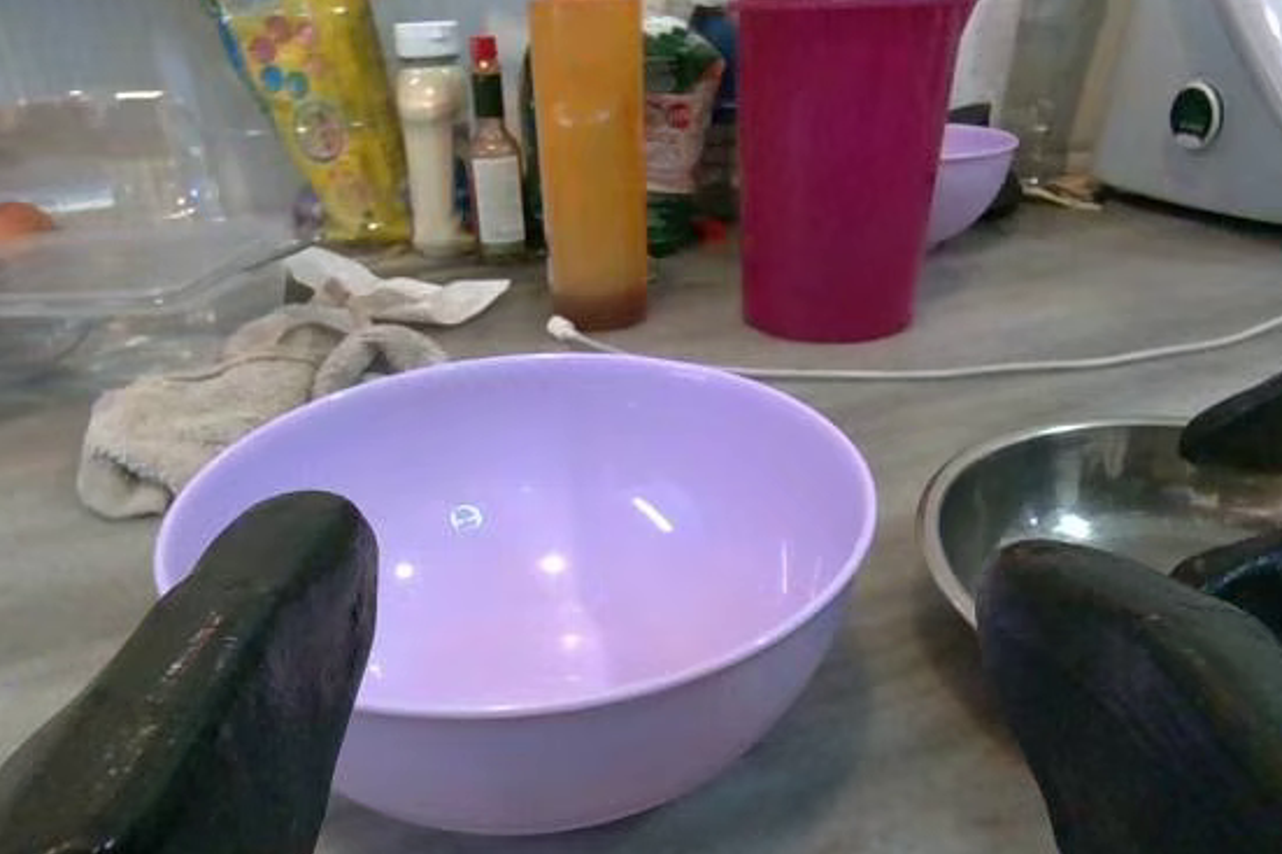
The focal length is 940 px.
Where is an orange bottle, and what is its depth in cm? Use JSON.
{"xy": [587, 12], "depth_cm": 41.3}
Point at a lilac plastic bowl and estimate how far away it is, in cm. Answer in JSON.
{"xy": [627, 541], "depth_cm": 25.5}
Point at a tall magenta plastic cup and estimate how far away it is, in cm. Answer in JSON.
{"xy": [845, 63], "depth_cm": 39.3}
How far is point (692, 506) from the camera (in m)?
0.246
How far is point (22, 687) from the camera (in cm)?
24.3
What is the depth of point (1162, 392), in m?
0.385
